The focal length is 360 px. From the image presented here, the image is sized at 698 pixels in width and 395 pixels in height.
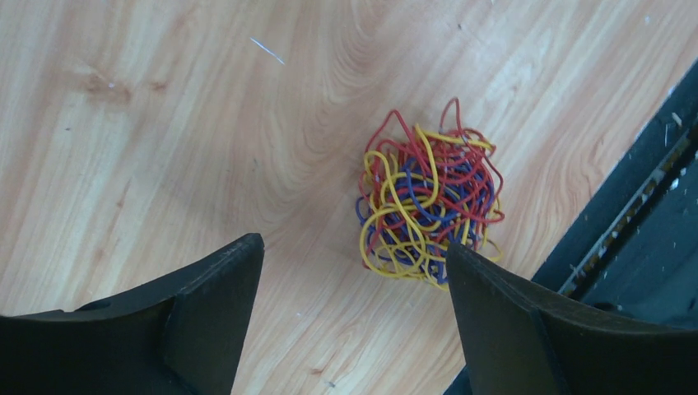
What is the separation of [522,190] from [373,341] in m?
0.14

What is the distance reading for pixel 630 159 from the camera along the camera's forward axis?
0.23 meters

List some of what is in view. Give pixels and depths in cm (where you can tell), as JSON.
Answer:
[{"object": "cables", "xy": [429, 206]}, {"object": "black rail", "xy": [643, 214], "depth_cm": 22.6}]

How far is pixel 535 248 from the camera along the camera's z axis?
0.23 meters

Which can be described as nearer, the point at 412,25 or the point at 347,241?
the point at 412,25

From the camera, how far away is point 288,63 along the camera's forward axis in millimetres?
199

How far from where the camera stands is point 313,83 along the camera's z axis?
202 millimetres

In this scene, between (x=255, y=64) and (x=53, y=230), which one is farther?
(x=53, y=230)

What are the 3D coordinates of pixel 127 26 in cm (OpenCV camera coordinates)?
(-12.5, -9.6, 19.3)

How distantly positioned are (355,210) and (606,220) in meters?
0.17

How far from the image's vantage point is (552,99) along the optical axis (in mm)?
205

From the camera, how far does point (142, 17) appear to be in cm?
19.2

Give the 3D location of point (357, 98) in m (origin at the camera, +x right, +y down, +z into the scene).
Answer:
(0.001, -0.059, 0.204)

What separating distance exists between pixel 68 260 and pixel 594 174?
13.19 inches

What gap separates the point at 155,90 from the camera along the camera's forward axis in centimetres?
20.2

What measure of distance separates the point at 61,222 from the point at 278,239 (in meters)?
0.14

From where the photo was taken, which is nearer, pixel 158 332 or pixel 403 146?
pixel 158 332

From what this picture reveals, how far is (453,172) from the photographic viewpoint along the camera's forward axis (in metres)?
0.18
